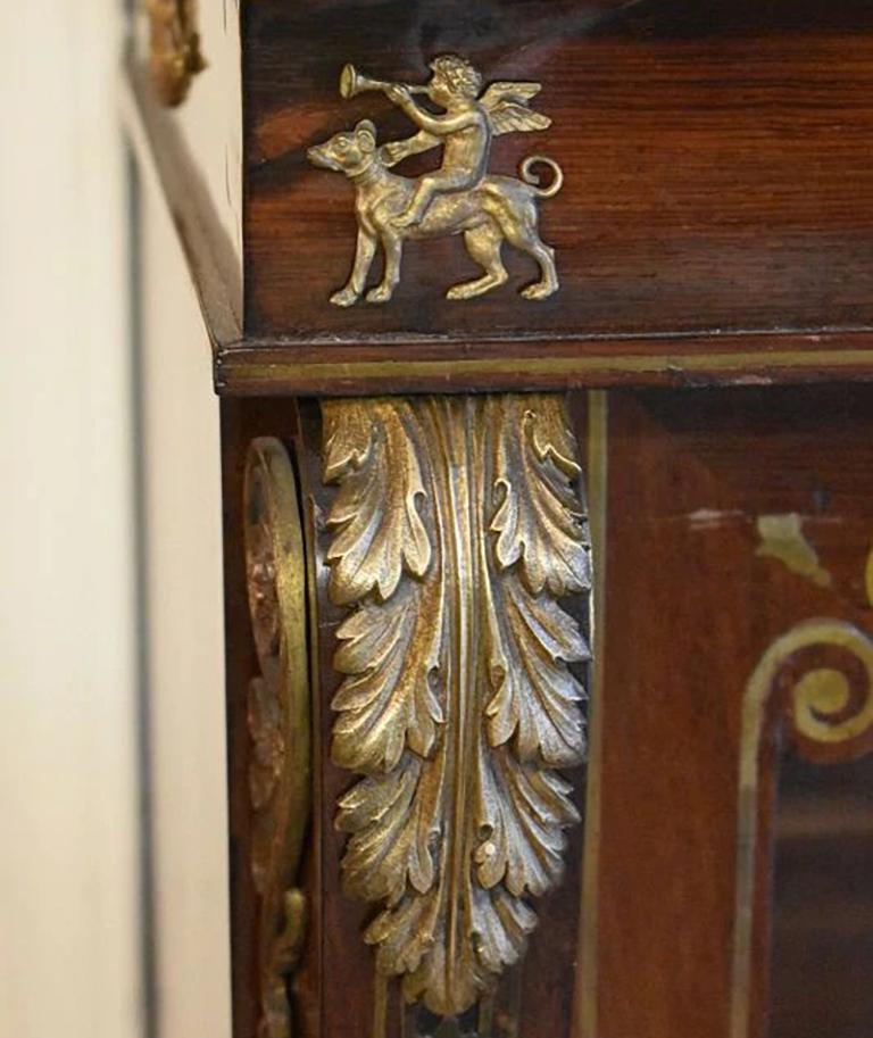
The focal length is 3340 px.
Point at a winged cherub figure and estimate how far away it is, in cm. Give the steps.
Position in the image: (459, 127)
Endpoints: (393, 221), (500, 82)
Apparent span = √((500 - 393)² + (221 - 82)²) = 175 px
Physical span ≈ 3.8 cm
Distance from the camera = focal length × physical span / apparent span = 3340 × 3.8 / 175 = 72.5 cm
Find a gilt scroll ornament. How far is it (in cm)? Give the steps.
Position in the image: (455, 677)
Endpoints: (455, 399), (455, 1013)
Apparent span = 1013 - 399 = 614 px
Physical span ≈ 13.9 cm
Distance from the camera = focal length × physical span / apparent span = 3340 × 13.9 / 614 = 75.6 cm
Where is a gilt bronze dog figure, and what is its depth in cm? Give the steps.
Position in the image: (447, 184)
Endpoints: (351, 66), (526, 298)
Apparent span = √((526 - 351)² + (298 - 66)²) = 291 px
Physical span ≈ 6.4 cm
Distance from the camera = focal length × physical span / apparent span = 3340 × 6.4 / 291 = 73.5 cm
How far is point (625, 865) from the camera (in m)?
0.856
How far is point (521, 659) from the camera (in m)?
0.756
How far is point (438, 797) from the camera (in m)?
0.762
